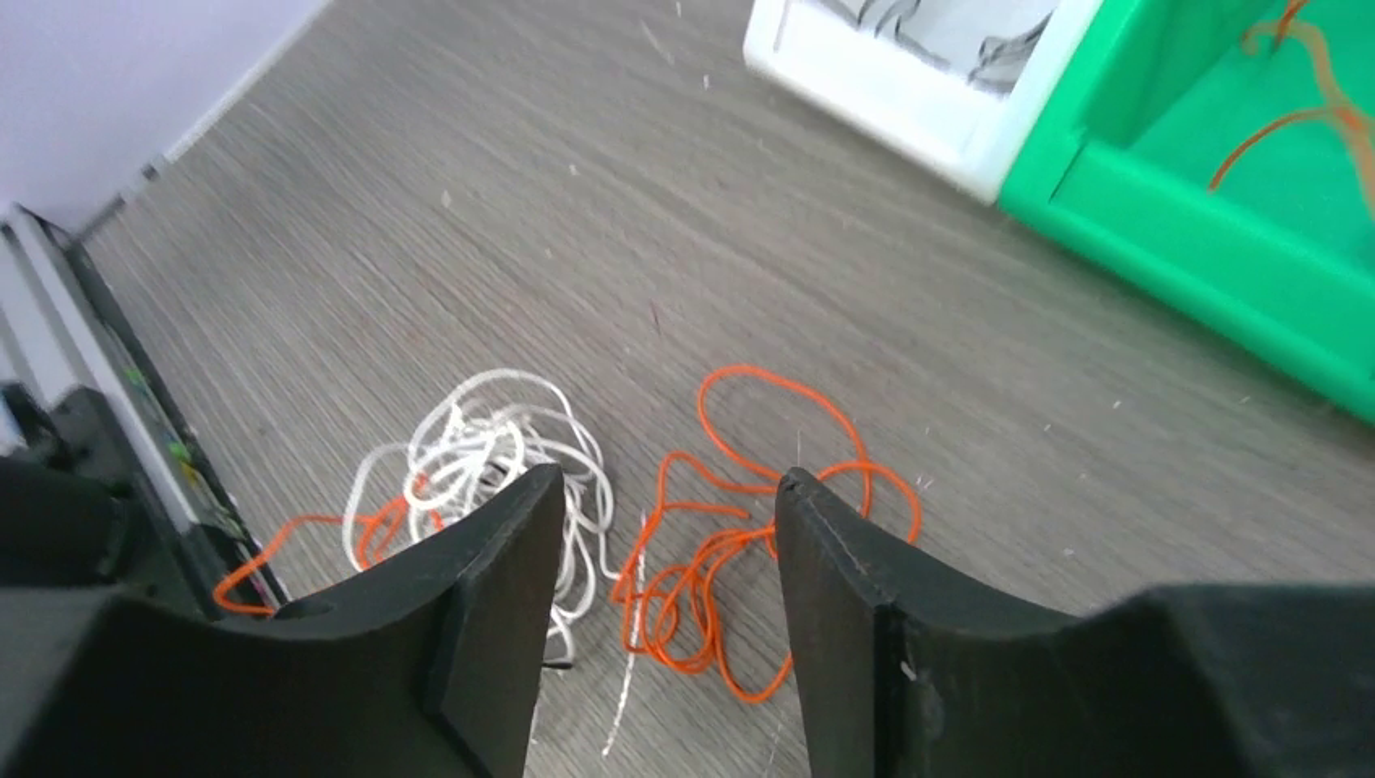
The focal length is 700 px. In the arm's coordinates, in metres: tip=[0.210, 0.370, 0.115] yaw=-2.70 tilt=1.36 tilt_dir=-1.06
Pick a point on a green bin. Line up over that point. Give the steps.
Green bin: pixel (1252, 252)
Spot straight below the gripper: (759, 578)
Gap right in the picture ≈ 0.144 m
Gap up in the picture ≈ 0.063 m
Picture right, in the arm's axes = (cos(yaw), sin(yaw)) = (cos(-2.70), sin(-2.70)) = (-0.904, -0.427)
Picture up, in the arm's axes = (-sin(yaw), cos(yaw)) = (0.427, -0.904)
Move = gap right × picture right + gap up × picture up = 0.144 × (-0.904, -0.427) + 0.063 × (0.427, -0.904) = (-0.103, -0.118) m
New position = tip + move = (0.210, 0.370) + (-0.103, -0.118) = (0.107, 0.252) m
Distance to move = √((-0.103)² + (-0.118)²) = 0.157 m
Lined up to begin with (within 0.02 m)? 0.157 ≥ 0.02, so no
